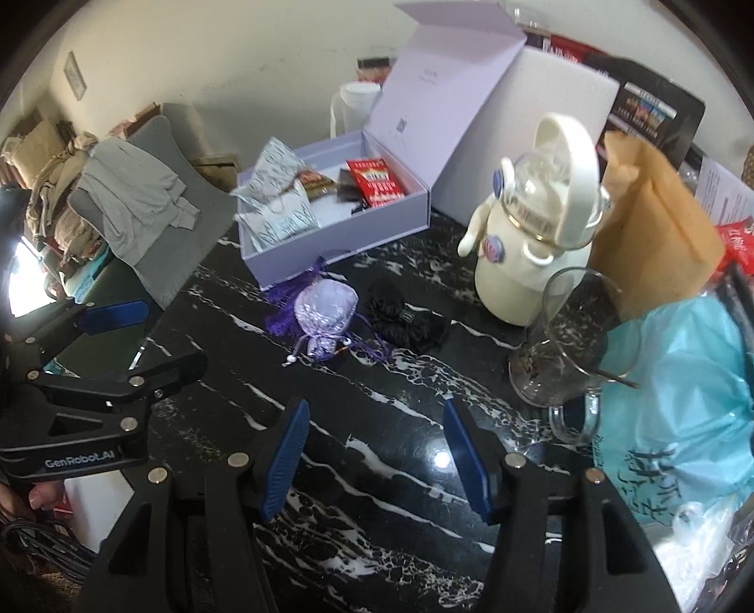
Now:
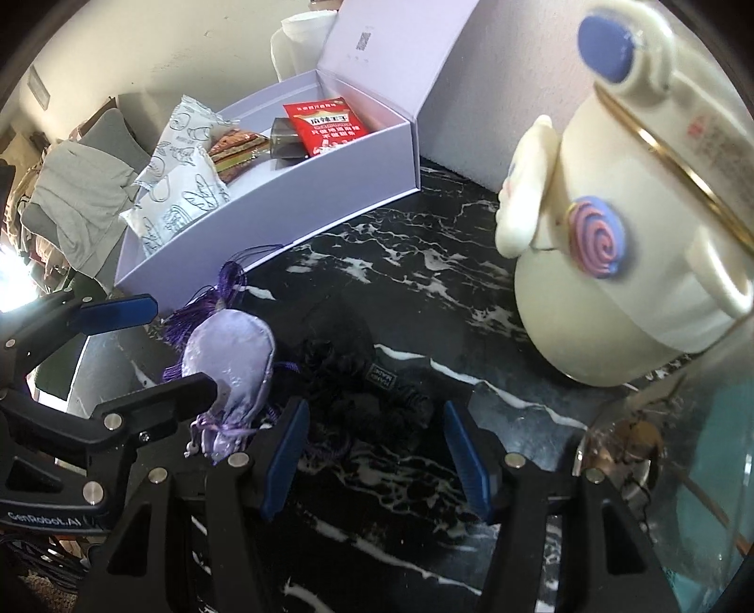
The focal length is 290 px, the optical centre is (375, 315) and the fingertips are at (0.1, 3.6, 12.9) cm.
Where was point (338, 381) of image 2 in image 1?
[386, 319]
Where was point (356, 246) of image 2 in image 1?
[393, 256]
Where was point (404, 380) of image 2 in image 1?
[418, 317]
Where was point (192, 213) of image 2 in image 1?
[299, 224]
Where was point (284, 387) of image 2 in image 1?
[356, 322]
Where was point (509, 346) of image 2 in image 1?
[472, 308]
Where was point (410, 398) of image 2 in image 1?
[420, 324]
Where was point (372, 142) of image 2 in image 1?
[408, 200]
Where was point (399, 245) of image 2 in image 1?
[416, 257]
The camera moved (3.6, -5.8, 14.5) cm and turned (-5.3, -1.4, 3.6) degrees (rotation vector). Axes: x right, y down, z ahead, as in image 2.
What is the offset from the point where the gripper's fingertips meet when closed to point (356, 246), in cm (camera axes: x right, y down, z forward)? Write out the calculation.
Same point in image 1: (393, 256)
Lens distortion: small
Without the rotation = (393, 256) rotated by (5.3, 1.4, -3.6) degrees = (396, 226)
Parallax in x = 396 - 356 = 40 px
Pixels from centre = 396 - 375 = 21 px
Depth = (focal length · move right - pixels from centre · move ahead) / parallax = (290 · 3.6 - 21 · 14.5) / 40 = (1044 - 304.5) / 40 = 739.5 / 40 = 18.5 cm
Right of the camera ≈ -1.3 cm
Down from the camera ≈ -4.5 cm
From the fingertips = (right, down, depth) - fingertips = (-1.3, -4.5, 18.5) - (0.1, 3.6, 12.9) = (-1.4, -8.1, 5.6) cm
Between the fingers? no
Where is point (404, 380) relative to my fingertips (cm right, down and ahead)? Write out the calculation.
Same point in image 1: (418, 317)
Lens distortion: small
Without the rotation = (418, 317) rotated by (5.3, 1.4, -3.6) degrees = (425, 287)
Parallax in y = 287 - 380 = -93 px
Pixels from centre = 287 - 315 = -28 px
Depth = (focal length · move down - pixels from centre · move ahead) / parallax = (290 · (-5.8) - (-28) · 14.5) / (-93) = (-1682 - (-406)) / (-93) = -1276 / (-93) = 13.7 cm
Right of the camera = (x - centre x) · depth / focal length = (404 - 375) · 13.7 / 290 = 1.4 cm
Down from the camera = (y - centre y) · depth / focal length = (380 - 315) · 13.7 / 290 = 3.1 cm
From the fingertips = (right, down, depth) - fingertips = (1.4, 3.1, 13.7) - (0.1, 3.6, 12.9) = (1.3, -0.5, 0.8) cm
Between the fingers? maybe
